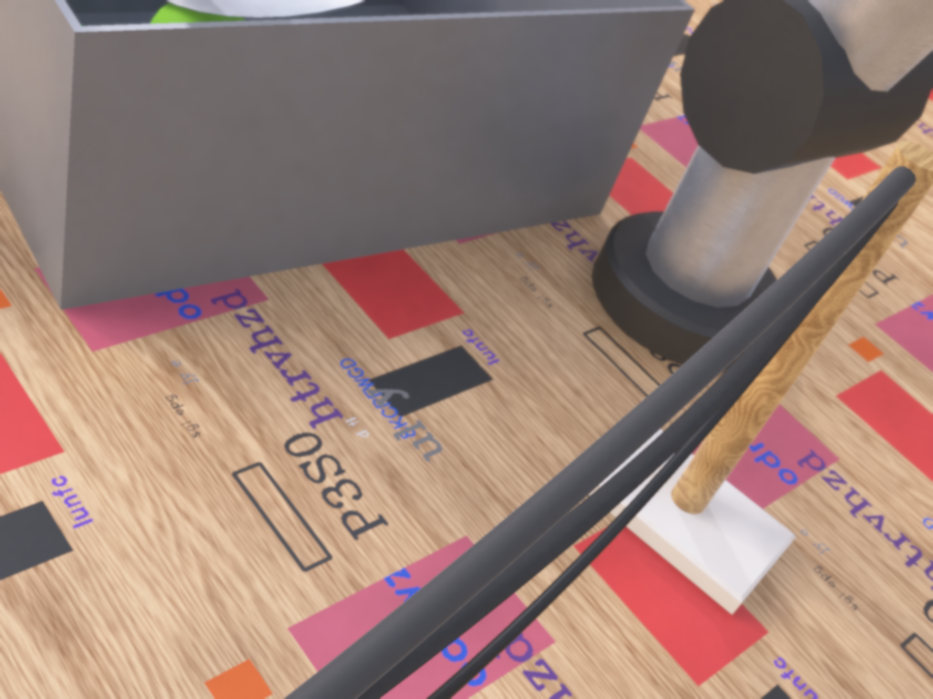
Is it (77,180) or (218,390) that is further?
(218,390)

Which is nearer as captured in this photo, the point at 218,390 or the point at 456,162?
the point at 218,390

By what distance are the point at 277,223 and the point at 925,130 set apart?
0.754 metres

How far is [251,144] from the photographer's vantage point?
0.584 m

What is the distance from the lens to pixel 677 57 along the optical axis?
1.057 meters

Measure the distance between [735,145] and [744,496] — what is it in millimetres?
201

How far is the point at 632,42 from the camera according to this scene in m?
0.695

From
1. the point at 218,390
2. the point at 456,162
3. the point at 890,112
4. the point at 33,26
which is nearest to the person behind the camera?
the point at 33,26

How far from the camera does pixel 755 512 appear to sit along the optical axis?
0.614 metres

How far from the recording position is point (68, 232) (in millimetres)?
559

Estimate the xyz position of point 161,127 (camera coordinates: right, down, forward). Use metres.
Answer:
(-0.152, -0.111, 0.544)

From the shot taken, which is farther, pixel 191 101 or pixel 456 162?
pixel 456 162

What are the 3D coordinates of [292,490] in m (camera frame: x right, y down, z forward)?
(-0.088, 0.071, 0.551)

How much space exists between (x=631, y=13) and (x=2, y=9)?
36.2cm

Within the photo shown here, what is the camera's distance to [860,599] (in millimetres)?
610

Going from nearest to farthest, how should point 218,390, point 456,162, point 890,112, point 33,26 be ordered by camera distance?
point 33,26, point 218,390, point 890,112, point 456,162

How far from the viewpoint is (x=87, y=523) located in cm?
50.4

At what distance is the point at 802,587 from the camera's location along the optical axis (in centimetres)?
60.4

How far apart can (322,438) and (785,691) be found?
0.271m

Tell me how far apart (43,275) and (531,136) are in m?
0.311

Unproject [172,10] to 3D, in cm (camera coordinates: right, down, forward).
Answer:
(-17.6, -20.3, 65.2)

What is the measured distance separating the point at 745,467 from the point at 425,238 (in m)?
0.253

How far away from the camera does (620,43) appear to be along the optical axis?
690 mm
